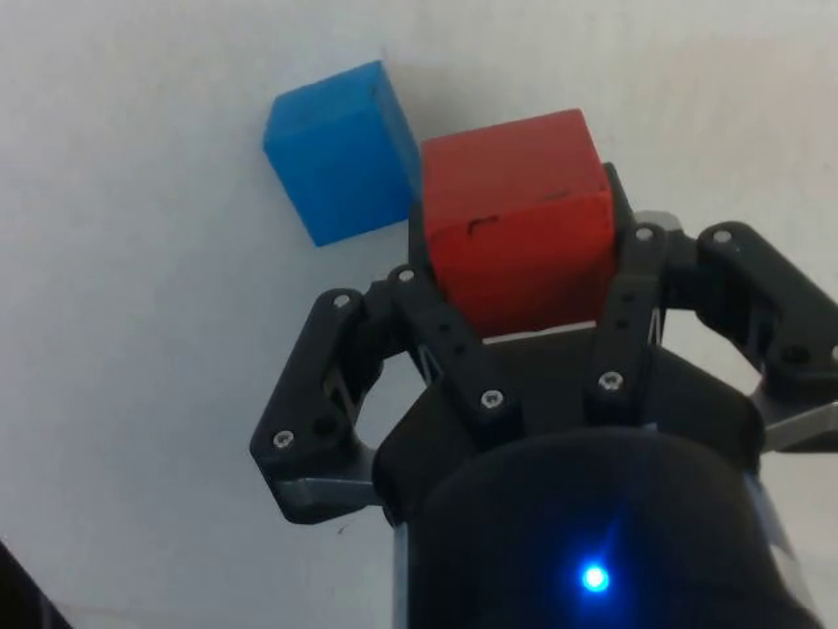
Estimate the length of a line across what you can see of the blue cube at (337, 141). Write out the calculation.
True span ≈ 6.7 cm
Opposite edges: (316, 82), (370, 230)
Span in the image = √((370 - 316)² + (230 - 82)²) = 158 px
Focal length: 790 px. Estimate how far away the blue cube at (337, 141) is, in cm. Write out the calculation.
Depth = focal length × true span / span in the image = 790 × 6.7 / 158 = 33.5 cm
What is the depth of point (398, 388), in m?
0.45
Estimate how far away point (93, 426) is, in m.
0.47
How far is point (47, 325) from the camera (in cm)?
42.4
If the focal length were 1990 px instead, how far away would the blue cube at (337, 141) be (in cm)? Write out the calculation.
Depth = focal length × true span / span in the image = 1990 × 6.7 / 158 = 84.4 cm
